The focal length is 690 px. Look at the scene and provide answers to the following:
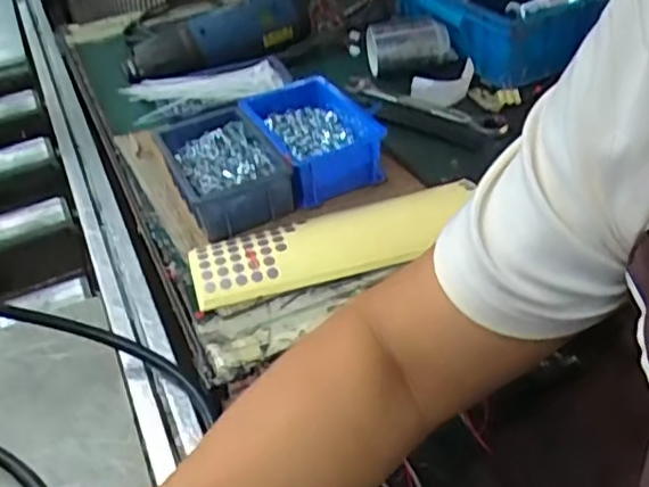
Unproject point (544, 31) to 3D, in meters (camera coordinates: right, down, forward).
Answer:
(0.256, -0.247, 0.806)

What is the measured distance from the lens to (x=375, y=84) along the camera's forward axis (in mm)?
861

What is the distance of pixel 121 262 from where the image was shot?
2.160ft

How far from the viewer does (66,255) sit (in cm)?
79.6

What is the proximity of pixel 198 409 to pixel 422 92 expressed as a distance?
1.572 feet

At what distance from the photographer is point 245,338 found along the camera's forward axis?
53.3 centimetres

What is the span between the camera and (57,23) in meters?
1.092

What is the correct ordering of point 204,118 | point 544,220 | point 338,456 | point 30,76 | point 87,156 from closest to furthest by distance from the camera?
point 544,220, point 338,456, point 204,118, point 87,156, point 30,76

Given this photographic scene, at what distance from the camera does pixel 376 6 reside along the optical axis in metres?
0.995

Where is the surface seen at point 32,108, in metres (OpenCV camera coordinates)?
(-0.427, -0.197, 1.013)

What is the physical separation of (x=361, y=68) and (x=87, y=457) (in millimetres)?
616

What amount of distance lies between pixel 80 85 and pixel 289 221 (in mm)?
486

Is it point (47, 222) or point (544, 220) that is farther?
point (47, 222)

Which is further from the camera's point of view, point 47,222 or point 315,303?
point 47,222

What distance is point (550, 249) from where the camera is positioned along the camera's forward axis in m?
0.290

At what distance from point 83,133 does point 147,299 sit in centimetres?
35.6

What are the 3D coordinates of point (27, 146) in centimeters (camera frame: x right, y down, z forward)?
(-36.1, -11.9, 84.4)

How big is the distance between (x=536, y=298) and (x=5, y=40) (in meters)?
1.199

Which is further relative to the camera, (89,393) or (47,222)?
(47,222)

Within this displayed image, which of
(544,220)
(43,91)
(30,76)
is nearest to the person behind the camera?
(544,220)

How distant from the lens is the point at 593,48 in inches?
10.55

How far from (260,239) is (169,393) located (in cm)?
15.6

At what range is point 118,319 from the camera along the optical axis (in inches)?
23.30
